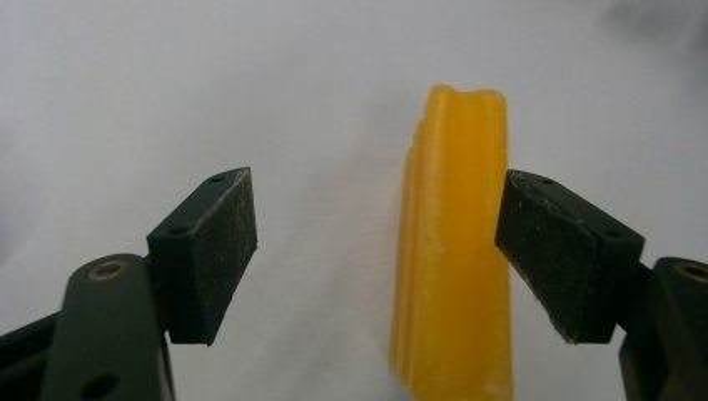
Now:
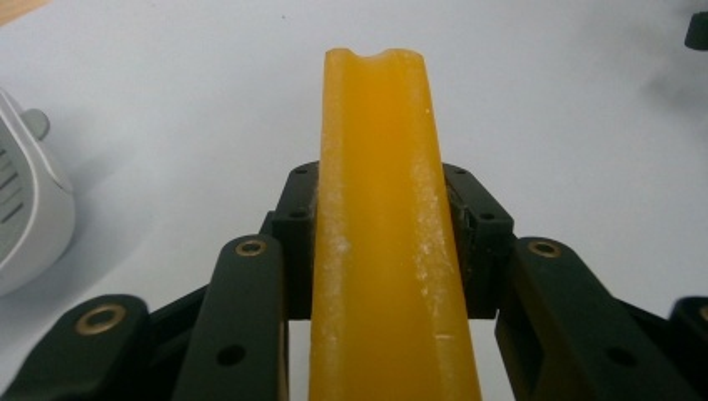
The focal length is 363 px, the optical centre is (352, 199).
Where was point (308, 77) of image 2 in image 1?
[215, 37]
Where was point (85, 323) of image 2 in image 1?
on the gripper
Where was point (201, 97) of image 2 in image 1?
[95, 71]
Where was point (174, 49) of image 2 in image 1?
[63, 19]
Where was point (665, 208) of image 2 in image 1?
[629, 149]
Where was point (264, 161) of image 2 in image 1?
[167, 136]
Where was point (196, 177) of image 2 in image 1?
[90, 161]
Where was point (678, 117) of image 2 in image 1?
[643, 45]
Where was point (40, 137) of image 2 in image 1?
out of view
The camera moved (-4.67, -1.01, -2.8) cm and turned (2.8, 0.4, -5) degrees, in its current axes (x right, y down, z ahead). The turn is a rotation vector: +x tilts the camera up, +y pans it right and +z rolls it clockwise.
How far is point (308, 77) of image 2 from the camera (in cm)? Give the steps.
In image 1: (215, 37)
Lens distortion: small
Without the rotation = (215, 37) rotated by (-2.8, -0.4, 5) degrees = (229, 46)
Disparity in x = 229 − 308 = -79 px
Pixels from centre = 229 − 352 = -123 px
Depth = (focal length × move right − pixels from centre × move ahead) / disparity = (363 × (-4.67) − (-123) × (-2.8)) / (-79) = (-1695.21 − 344.4) / (-79) = -2039.61 / (-79) = 25.8 cm
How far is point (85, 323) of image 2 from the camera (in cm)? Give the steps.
In image 1: it moves with the camera, so can't triangulate
Depth by eye ≈ 5.8 cm
